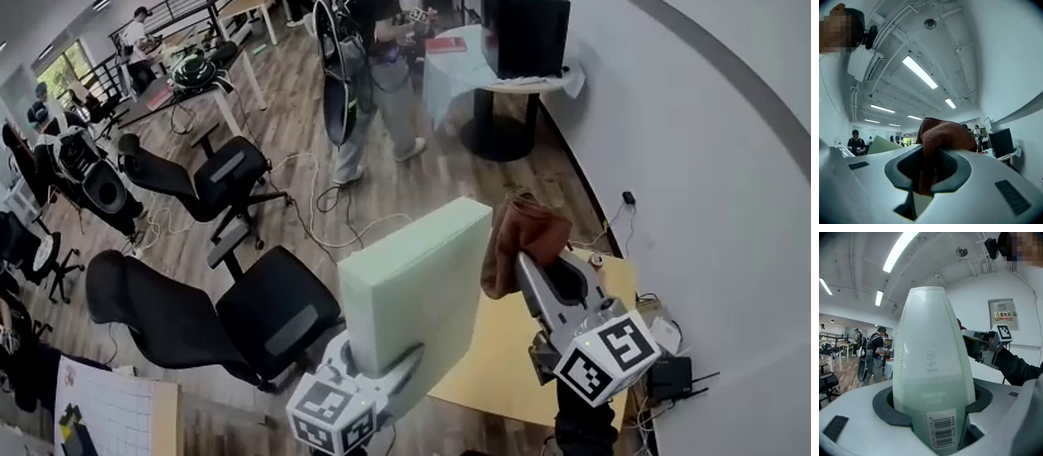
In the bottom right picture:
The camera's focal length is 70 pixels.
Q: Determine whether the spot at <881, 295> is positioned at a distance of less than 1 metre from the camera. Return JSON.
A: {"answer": false}
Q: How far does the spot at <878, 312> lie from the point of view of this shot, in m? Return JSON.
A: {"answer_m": 3.16}
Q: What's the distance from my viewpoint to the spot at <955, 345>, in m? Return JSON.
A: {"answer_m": 0.08}
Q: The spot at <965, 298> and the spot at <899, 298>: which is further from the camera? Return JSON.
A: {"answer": "spot at <899, 298>"}
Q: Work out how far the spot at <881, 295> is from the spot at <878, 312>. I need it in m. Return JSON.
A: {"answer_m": 1.95}
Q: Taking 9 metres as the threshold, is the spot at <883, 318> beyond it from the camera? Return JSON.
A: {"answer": false}
